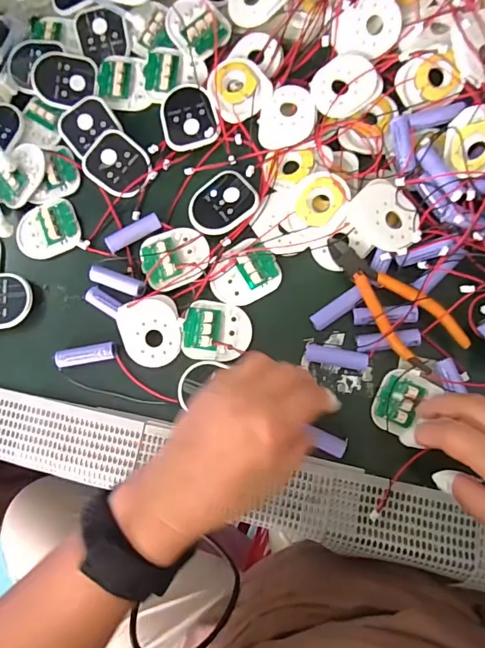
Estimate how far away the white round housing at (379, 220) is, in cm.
35.9
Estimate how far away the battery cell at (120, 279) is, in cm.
38.7
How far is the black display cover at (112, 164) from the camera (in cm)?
40.0
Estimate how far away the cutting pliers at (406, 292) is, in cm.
35.5
